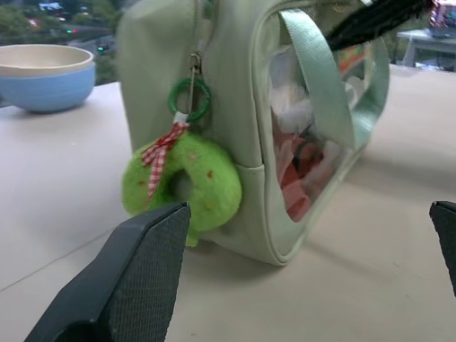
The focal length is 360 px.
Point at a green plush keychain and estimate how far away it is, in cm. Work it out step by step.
Pixel: (180, 151)
Endpoints: (158, 140), (240, 189)
Span in pixels = √((240 − 158)² + (189 − 140)²) = 96 px
Physical span ≈ 4.7 cm
Distance = focal length × physical span ÷ span in pixels = 360 × 4.7 ÷ 96 = 17.6 cm
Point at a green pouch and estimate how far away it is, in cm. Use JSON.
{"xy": [296, 109], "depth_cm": 22.0}
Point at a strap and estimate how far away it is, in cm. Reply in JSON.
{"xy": [344, 127], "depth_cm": 18.5}
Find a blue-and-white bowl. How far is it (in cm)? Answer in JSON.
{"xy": [40, 78], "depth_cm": 44.1}
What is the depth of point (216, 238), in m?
0.222
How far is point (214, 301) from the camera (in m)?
0.202
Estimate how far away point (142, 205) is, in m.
0.184
